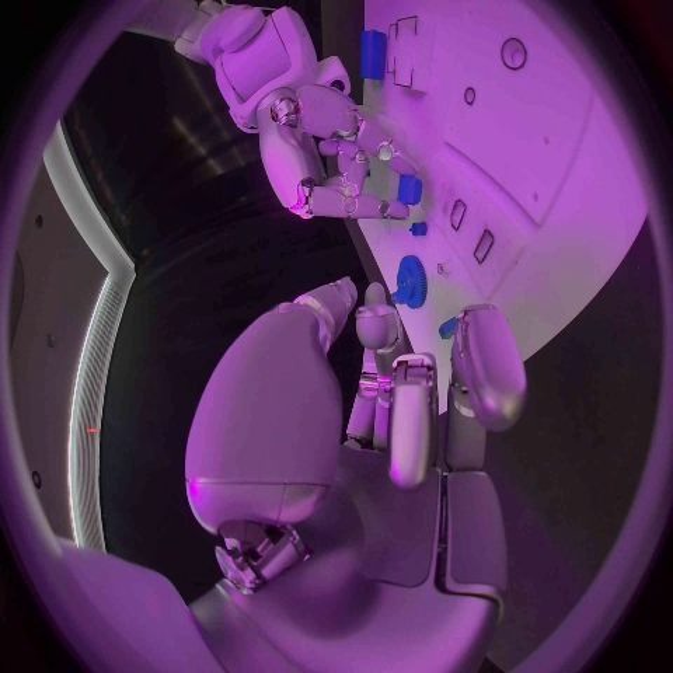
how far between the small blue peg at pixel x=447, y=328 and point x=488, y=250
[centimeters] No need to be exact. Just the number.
7
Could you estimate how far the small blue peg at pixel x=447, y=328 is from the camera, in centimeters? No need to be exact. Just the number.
17
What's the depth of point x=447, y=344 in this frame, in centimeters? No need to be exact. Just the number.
20
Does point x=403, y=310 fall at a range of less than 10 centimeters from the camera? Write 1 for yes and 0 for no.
0
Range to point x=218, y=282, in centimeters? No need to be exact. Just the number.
81
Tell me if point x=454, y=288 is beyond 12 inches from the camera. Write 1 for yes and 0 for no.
0
